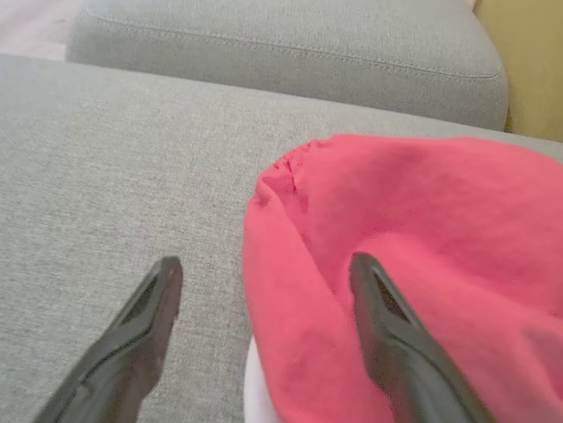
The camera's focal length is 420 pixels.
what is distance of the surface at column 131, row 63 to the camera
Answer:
approximately 485 mm
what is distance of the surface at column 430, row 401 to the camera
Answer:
approximately 68 mm
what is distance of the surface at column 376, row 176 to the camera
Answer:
approximately 133 mm
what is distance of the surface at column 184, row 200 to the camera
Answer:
approximately 200 mm
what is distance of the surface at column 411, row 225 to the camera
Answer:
approximately 131 mm
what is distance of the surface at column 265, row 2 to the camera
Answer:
approximately 512 mm
